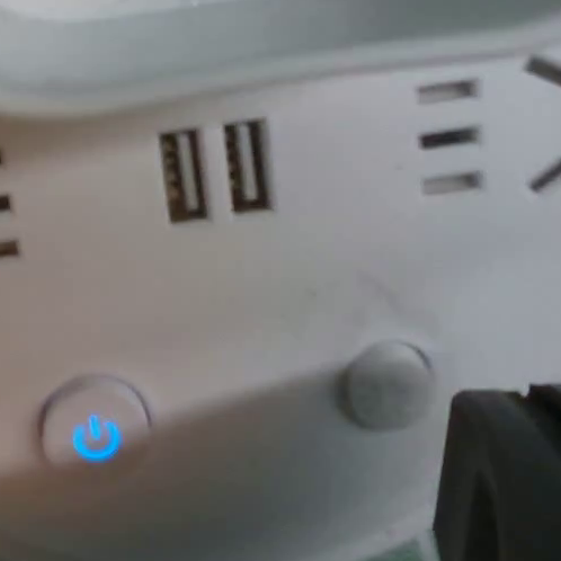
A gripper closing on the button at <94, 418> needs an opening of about 0.6 inches.
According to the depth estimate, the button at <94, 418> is 5.5 inches from the camera.
